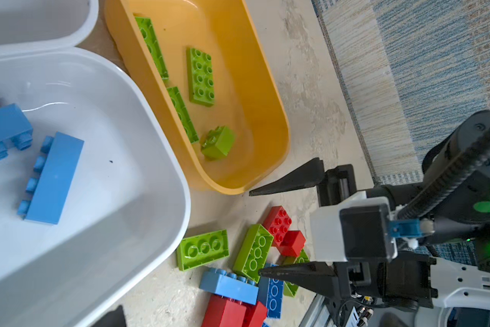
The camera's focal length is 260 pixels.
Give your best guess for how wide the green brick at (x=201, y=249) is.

Probably around 3.2 cm.

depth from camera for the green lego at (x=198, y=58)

Looks like 32.4 cm.

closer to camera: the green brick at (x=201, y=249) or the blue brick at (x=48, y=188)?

The blue brick is the nearer one.

